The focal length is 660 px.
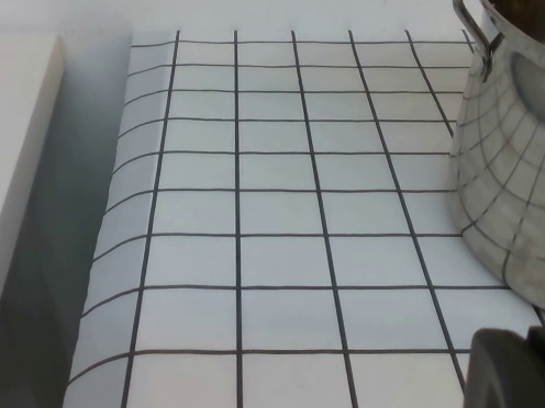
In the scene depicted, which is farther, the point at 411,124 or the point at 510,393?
the point at 411,124

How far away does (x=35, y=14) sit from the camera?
56.7 cm

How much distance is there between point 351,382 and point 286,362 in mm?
31

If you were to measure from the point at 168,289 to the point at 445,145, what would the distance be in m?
0.222

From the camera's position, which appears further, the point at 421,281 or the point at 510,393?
the point at 421,281

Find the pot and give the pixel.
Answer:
(538, 157)

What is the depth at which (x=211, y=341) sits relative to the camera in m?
0.320

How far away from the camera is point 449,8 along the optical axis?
0.580 meters

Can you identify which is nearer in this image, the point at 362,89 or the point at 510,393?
the point at 510,393

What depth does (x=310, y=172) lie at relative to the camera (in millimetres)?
428

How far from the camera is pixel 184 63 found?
538 mm

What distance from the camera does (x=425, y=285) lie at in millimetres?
353

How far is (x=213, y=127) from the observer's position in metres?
0.466

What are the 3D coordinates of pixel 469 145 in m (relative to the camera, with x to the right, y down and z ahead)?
(0.103, -0.031, 0.350)

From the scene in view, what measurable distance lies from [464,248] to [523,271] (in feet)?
0.147

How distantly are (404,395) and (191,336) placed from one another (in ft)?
0.339

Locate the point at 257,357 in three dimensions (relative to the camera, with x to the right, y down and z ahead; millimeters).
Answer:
(-7, 73, 314)

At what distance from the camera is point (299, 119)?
1.567ft
